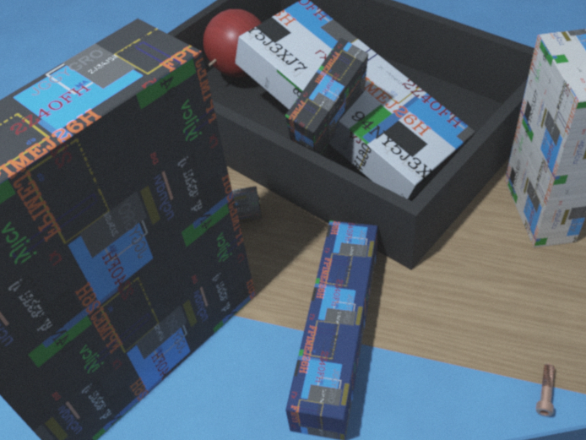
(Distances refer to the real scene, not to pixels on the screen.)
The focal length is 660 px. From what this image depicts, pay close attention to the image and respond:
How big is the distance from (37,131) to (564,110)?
0.38 m

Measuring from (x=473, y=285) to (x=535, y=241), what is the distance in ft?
0.24

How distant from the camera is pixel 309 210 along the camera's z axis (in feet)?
2.16

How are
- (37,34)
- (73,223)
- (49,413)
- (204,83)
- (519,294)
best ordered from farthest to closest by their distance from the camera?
1. (37,34)
2. (519,294)
3. (49,413)
4. (204,83)
5. (73,223)

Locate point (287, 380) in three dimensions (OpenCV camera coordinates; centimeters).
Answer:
(-0.5, 13.1, 54.2)

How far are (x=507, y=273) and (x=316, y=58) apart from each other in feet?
0.92

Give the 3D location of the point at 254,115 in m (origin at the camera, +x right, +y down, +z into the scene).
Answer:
(-0.044, -0.120, 0.761)

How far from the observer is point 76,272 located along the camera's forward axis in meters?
0.41

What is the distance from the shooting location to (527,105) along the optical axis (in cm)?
58.0

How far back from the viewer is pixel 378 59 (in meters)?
0.69

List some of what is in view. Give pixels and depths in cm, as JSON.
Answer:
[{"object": "bolt", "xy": [546, 392], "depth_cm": 50.6}, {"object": "box", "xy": [333, 333], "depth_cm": 52.3}]

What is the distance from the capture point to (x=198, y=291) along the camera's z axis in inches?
20.69

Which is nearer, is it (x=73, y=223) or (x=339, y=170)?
(x=73, y=223)

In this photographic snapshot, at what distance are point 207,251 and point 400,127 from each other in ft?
0.81

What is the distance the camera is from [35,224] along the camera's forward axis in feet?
1.22

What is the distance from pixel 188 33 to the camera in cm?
76.9

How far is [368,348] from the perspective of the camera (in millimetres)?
555

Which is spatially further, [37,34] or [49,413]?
[37,34]
